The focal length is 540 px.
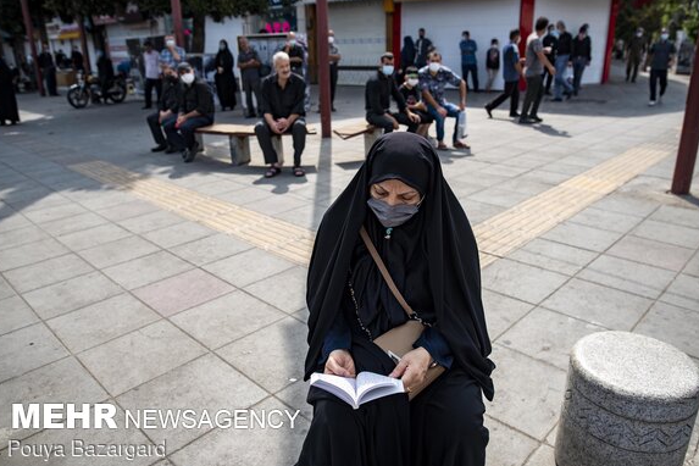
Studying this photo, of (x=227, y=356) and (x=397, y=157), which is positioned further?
(x=227, y=356)

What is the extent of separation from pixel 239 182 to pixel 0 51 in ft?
79.8

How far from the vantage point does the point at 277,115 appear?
824 cm

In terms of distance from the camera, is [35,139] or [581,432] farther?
[35,139]

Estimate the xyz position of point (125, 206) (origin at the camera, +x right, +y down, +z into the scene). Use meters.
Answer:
(-2.84, -0.33, 6.88)

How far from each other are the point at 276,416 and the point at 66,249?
3.60 metres

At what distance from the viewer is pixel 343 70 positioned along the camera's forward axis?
22.1m

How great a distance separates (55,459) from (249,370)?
1117 mm

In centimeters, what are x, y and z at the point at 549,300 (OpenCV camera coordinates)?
(155, 53, 416)

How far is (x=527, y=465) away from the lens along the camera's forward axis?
8.62 feet

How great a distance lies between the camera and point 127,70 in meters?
24.2

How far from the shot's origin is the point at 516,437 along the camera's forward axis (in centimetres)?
280

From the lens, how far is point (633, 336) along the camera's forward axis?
8.42 feet

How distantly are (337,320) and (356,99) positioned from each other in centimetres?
1563

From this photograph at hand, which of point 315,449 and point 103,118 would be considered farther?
point 103,118

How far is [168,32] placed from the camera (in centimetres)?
2531

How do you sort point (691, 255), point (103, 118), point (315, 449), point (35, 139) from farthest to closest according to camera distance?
point (103, 118) → point (35, 139) → point (691, 255) → point (315, 449)

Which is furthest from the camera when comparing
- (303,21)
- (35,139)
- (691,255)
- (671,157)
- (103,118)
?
(303,21)

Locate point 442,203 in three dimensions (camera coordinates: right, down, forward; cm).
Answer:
(39, -13, 226)

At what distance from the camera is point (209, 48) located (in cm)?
2478

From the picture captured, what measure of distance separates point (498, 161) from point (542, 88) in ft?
14.3

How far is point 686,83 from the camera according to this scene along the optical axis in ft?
65.7

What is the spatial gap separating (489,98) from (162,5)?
9892 millimetres
